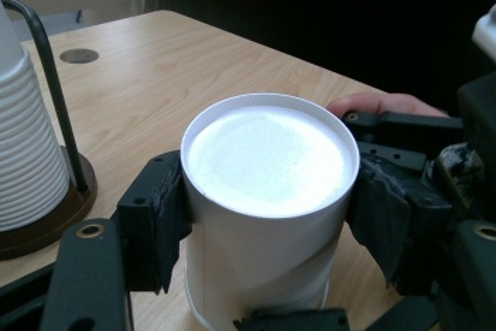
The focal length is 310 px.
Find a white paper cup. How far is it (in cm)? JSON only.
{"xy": [270, 152], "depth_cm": 9.8}
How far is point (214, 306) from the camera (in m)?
0.116
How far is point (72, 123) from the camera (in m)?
0.306
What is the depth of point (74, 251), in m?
0.062
